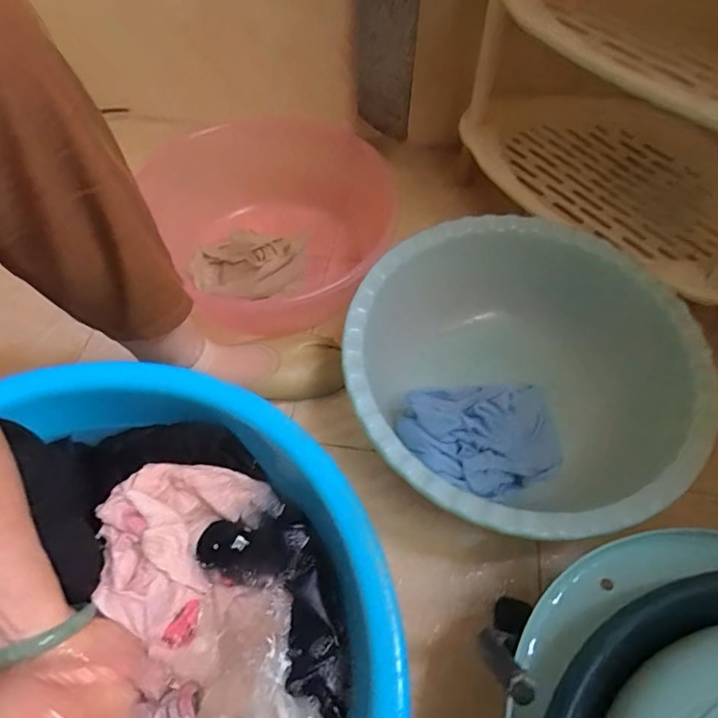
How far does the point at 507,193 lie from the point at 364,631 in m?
0.596

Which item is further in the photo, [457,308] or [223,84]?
[223,84]

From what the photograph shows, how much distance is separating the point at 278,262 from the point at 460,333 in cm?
26.6

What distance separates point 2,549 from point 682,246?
0.771 meters

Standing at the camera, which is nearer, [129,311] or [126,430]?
[129,311]

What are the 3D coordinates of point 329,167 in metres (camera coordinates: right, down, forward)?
(-0.047, -0.308, 0.776)

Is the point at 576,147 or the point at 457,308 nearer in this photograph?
the point at 457,308

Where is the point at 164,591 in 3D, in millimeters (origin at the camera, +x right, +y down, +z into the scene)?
(-157, 188, 391)

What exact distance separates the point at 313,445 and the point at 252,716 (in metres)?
0.207

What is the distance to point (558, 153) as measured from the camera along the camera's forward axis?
29.09 inches

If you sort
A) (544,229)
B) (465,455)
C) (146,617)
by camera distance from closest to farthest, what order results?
(146,617) → (465,455) → (544,229)

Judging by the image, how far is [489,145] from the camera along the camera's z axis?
2.401 feet

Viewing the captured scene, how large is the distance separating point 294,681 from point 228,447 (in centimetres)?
19.6

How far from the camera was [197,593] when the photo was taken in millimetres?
397

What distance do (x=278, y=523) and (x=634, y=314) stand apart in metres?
0.444

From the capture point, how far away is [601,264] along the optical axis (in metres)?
0.559

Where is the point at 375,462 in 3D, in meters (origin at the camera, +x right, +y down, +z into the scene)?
(0.019, 0.123, 0.570)

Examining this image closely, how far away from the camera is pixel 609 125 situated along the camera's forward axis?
0.749 m

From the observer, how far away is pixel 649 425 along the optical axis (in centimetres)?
53.6

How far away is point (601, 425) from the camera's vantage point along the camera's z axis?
0.568 metres

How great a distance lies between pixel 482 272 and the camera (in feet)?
1.964

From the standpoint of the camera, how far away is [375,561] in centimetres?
35.2

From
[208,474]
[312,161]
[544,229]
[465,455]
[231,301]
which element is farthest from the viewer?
[312,161]
